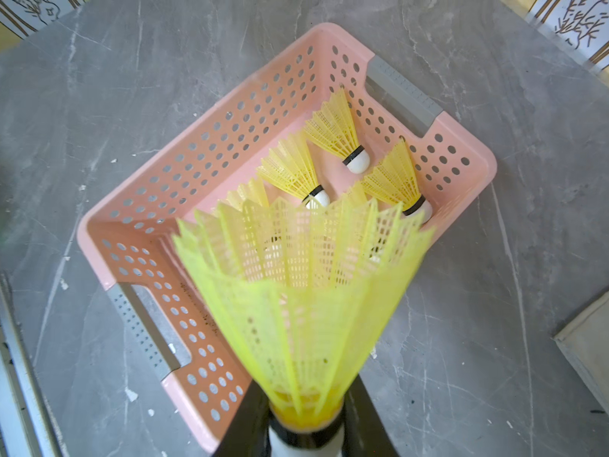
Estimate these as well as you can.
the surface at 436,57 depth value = 341 mm
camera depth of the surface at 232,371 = 243 mm
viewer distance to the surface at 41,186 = 327 mm
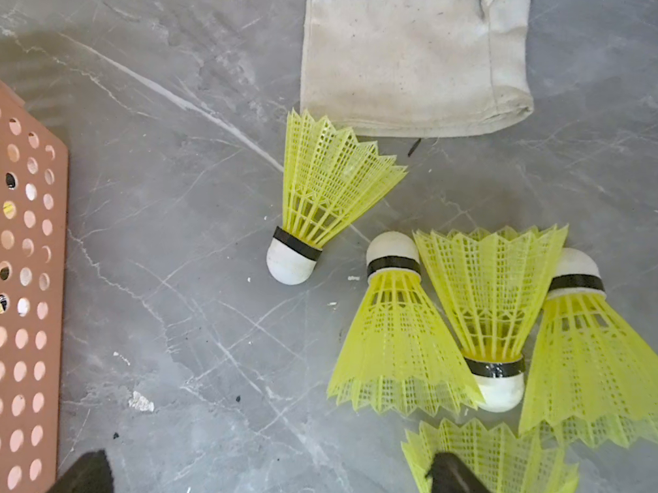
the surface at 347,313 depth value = 244 mm
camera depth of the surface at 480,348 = 215 mm
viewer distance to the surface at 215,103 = 273 mm
